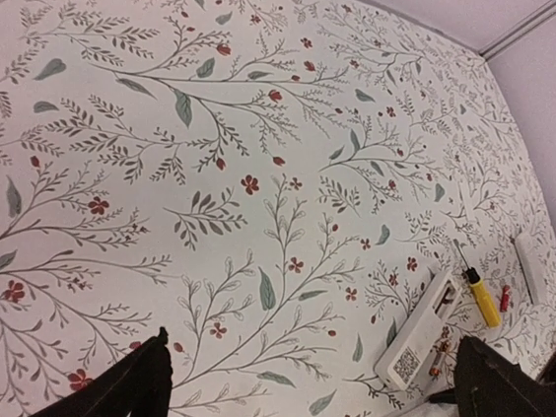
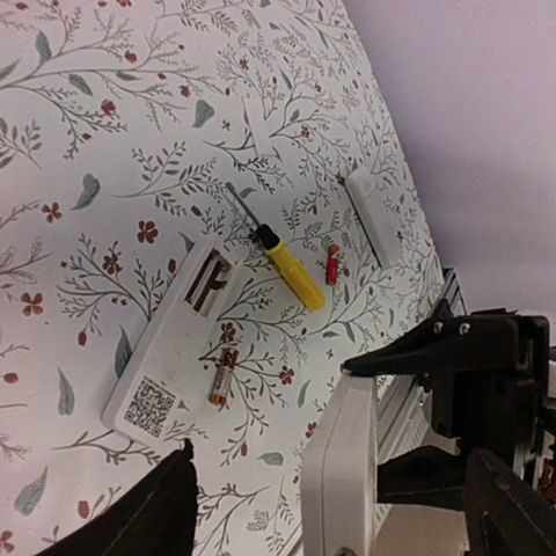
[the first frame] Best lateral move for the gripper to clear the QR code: left.
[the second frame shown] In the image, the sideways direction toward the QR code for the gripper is left.
